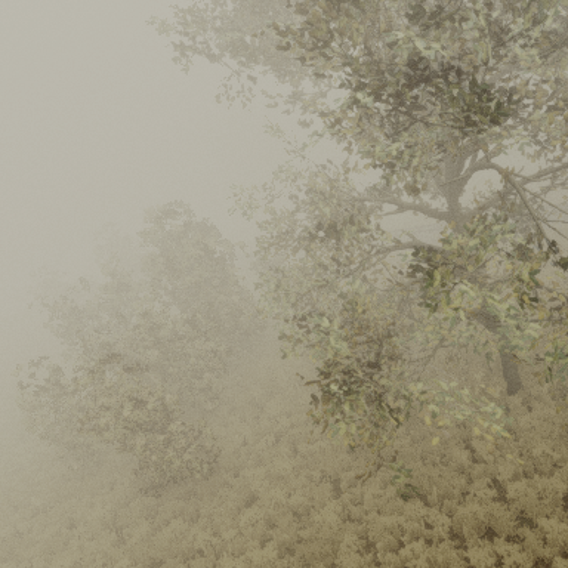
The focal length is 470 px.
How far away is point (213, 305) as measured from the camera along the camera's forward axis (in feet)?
66.8

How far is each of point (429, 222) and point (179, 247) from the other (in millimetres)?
22697

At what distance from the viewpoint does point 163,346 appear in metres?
17.1

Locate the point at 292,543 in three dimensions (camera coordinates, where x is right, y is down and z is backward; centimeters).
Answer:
(23, 560, -1107)

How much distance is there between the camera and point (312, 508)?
1209 cm

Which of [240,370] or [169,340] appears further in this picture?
[240,370]

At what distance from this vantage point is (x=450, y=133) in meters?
8.04

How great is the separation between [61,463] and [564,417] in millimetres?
16016

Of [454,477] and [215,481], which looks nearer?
[454,477]

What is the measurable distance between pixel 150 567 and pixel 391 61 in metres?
12.3

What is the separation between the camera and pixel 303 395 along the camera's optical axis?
54.2 ft

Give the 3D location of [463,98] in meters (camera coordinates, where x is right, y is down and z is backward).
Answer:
(2.08, -2.14, -5.12)

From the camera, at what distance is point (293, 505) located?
1199cm

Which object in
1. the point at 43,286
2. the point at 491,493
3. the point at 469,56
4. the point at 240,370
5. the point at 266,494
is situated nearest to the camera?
the point at 469,56

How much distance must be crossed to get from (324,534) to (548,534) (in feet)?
14.1

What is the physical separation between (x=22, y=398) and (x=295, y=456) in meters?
8.94

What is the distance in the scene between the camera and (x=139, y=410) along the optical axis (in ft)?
42.1

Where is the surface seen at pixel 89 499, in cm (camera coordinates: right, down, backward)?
(-568, 624, -1524)

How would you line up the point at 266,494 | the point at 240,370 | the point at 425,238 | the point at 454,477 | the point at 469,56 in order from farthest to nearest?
the point at 425,238 > the point at 240,370 > the point at 266,494 > the point at 454,477 > the point at 469,56

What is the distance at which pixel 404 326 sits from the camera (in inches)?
532

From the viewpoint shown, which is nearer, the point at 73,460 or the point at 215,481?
the point at 215,481

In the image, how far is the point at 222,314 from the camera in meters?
20.1
